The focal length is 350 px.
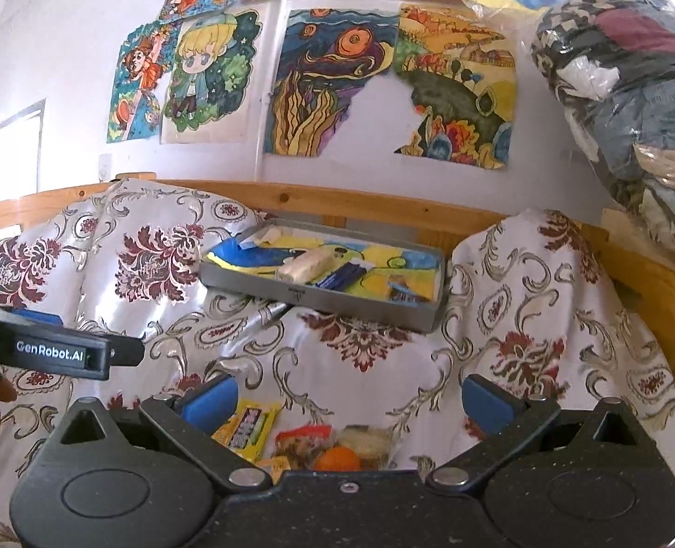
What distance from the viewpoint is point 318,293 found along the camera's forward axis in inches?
17.44

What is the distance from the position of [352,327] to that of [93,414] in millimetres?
367

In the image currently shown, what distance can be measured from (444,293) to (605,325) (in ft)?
0.741

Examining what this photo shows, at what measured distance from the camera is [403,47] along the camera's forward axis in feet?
2.024

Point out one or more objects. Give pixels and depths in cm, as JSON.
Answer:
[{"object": "red-topped packet", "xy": [302, 442], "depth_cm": 27.9}, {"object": "pale wrapped snack", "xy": [369, 440], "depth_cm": 27.8}]

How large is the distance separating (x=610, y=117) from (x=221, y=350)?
598 mm

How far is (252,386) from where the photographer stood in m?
0.364

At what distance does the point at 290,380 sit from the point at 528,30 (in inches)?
27.68

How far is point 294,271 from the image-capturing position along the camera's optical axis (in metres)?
0.494

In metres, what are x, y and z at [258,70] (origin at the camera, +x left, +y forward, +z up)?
(0.186, 0.692, 0.475)

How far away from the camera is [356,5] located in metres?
0.610

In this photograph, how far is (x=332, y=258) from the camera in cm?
58.3

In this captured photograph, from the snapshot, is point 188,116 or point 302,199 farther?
point 188,116

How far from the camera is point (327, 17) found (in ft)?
2.067

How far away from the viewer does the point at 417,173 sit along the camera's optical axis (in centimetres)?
68.8

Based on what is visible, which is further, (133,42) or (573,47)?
(133,42)

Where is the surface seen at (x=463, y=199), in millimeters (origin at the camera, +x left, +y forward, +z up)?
(-260, 680, 158)

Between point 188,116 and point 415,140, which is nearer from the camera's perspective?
point 415,140
